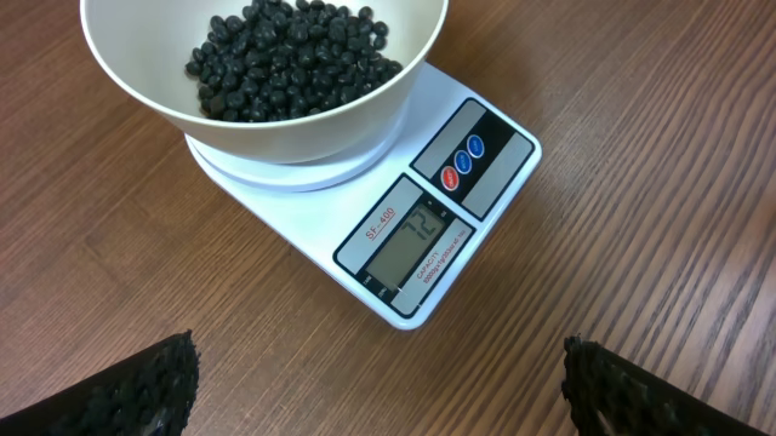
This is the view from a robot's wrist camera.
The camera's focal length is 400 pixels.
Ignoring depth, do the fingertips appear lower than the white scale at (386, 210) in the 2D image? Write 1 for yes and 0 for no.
1
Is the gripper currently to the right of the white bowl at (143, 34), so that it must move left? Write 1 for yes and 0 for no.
1
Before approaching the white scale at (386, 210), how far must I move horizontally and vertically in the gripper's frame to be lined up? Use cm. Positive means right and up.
[-0.1, -2.4]
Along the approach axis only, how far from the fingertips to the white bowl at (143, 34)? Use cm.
15.8
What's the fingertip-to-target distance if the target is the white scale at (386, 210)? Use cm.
14.0
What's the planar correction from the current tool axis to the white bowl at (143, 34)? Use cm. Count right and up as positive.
[-13.0, 6.9]
